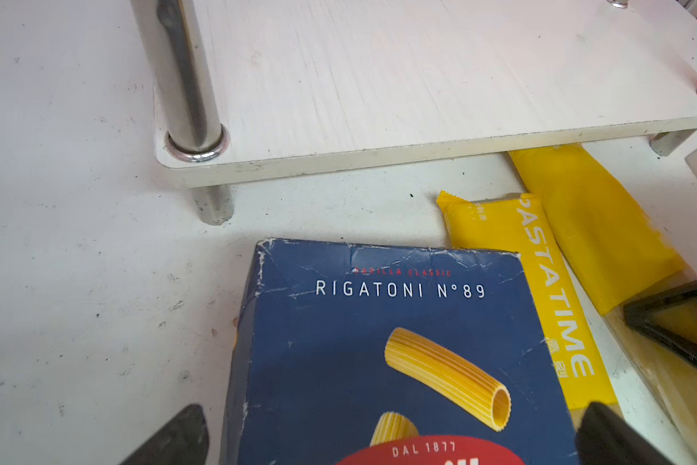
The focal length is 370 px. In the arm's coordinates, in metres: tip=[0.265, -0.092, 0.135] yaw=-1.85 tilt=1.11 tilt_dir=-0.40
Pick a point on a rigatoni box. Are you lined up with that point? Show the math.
Rigatoni box: at (373, 379)
Spot straight below the gripper: (350, 457)
Error right in the image ≈ 0.009 m
Error up in the image ≈ 0.027 m
Image right, in the arm's axes = (cos(yaw), sin(yaw)) = (cos(-1.85), sin(-1.85)) = (-0.276, -0.961)
Image up, in the arm's axes = (-sin(yaw), cos(yaw)) = (0.961, -0.276)
Move = error right · image right + error up · image up = 0.009 · (-0.276, -0.961) + 0.027 · (0.961, -0.276) = (0.023, -0.016) m
Target = tip + move = (0.265, -0.092) + (0.023, -0.016) = (0.288, -0.108) m
Distance to move = √(0.023² + (-0.016)²) = 0.028 m
Lined up (within 0.02 m)? 0.028 ≥ 0.02, so no
